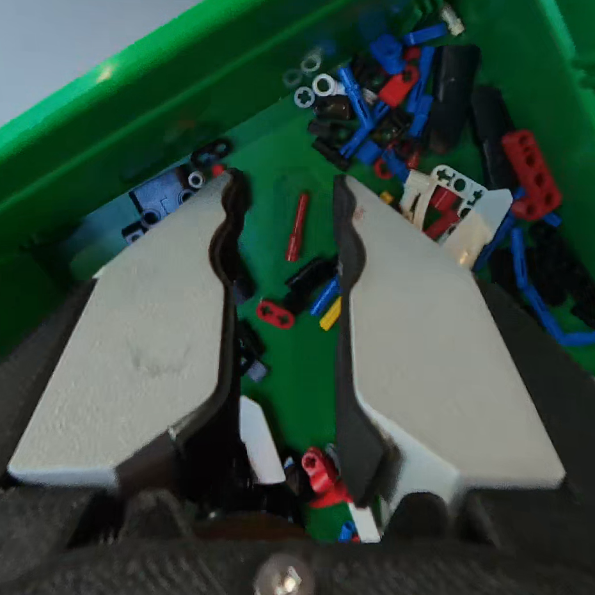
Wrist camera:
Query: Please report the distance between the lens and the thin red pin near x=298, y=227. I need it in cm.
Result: The thin red pin near x=298, y=227 has a depth from the camera of 19.2 cm.
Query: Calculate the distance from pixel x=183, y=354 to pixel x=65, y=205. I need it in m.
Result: The vector from pixel x=183, y=354 to pixel x=65, y=205 has a length of 0.099 m.
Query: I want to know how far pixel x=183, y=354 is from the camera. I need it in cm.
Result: Pixel x=183, y=354 sits 8.1 cm from the camera.
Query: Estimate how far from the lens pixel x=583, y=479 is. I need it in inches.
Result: The z-distance from the camera to pixel x=583, y=479 is 2.6 in.
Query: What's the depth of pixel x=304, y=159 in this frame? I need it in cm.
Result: The distance between the lens and pixel x=304, y=159 is 18.9 cm.
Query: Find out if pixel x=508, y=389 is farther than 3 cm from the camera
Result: Yes
